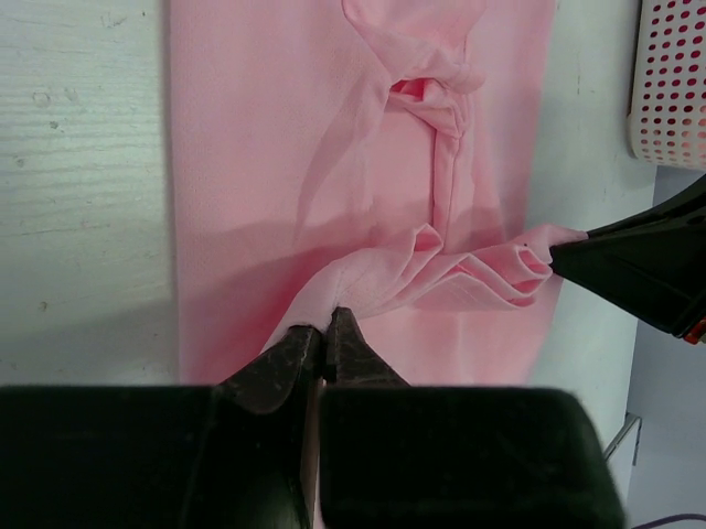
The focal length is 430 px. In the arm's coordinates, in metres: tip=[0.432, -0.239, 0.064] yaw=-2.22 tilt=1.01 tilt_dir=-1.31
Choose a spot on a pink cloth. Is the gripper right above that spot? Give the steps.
Pink cloth: at (354, 135)
Spot straight below the gripper: (265, 299)
Error right in the image ≈ 0.041 m
Error up in the image ≈ 0.068 m
Image right, in the arm's axes = (cos(yaw), sin(yaw)) = (cos(-2.22), sin(-2.22)) = (-0.605, -0.797)
Image up, in the arm's axes = (-sin(yaw), cos(yaw)) = (0.797, -0.605)
Move = error right × image right + error up × image up = 0.041 × (-0.605, -0.797) + 0.068 × (0.797, -0.605) = (0.029, -0.074) m
Target = tip + move = (0.432, -0.239) + (0.029, -0.074) = (0.461, -0.313) m
Distance to move = √(0.029² + (-0.074)²) = 0.079 m
Lined up (within 0.02 m)? 0.079 ≥ 0.02, so no
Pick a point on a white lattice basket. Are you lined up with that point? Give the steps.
White lattice basket: at (667, 112)
Spot straight below the gripper: (265, 299)
Error right in the image ≈ 0.422 m
Error up in the image ≈ 0.124 m
Image right, in the arm's axes = (cos(yaw), sin(yaw)) = (cos(-2.22), sin(-2.22)) = (-0.605, -0.797)
Image up, in the arm's axes = (-sin(yaw), cos(yaw)) = (0.797, -0.605)
Move = error right × image right + error up × image up = 0.422 × (-0.605, -0.797) + 0.124 × (0.797, -0.605) = (-0.156, -0.411) m
Target = tip + move = (0.432, -0.239) + (-0.156, -0.411) = (0.276, -0.650) m
Distance to move = √((-0.156)² + (-0.411)²) = 0.440 m
Lined up (within 0.02 m)? 0.440 ≥ 0.02, so no
